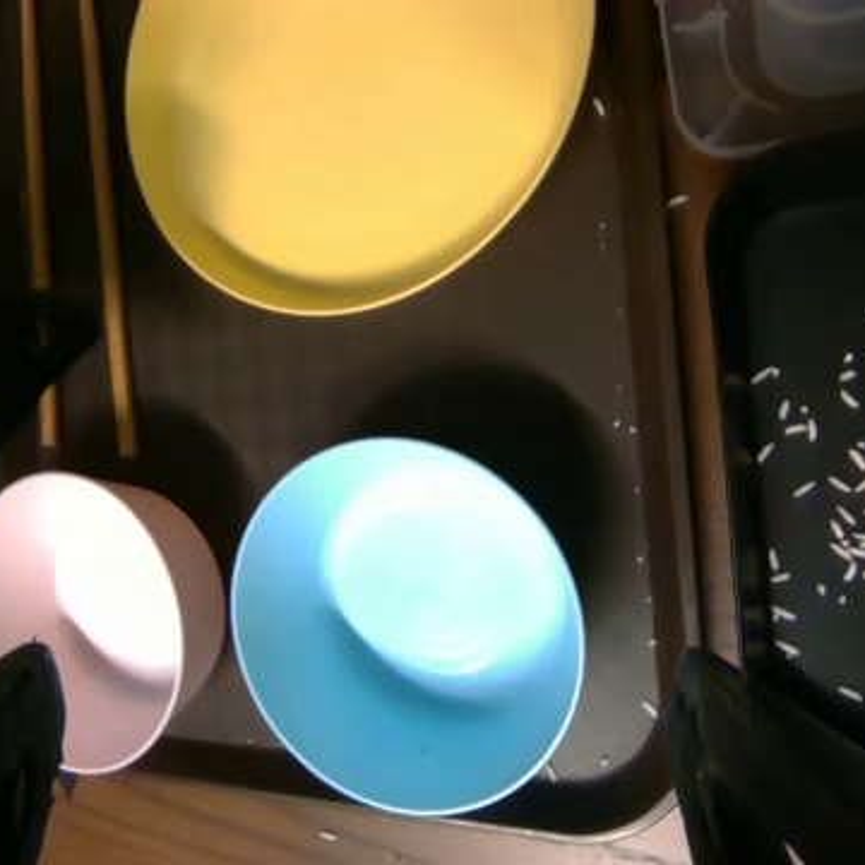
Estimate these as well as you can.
> Could you tell me how far to the left or right the small white cup is from the fingers?
Maybe 4.8 inches left.
> Describe the move, relative to the hand, that would put the fingertips at the black tray at <820, 251>.
Should be 5.5 inches right, 0.9 inches up and 6.5 inches forward.
> left/right distance from the fingertips to the dark brown serving tray at <515, 368>
Estimate: 2.2 inches right.
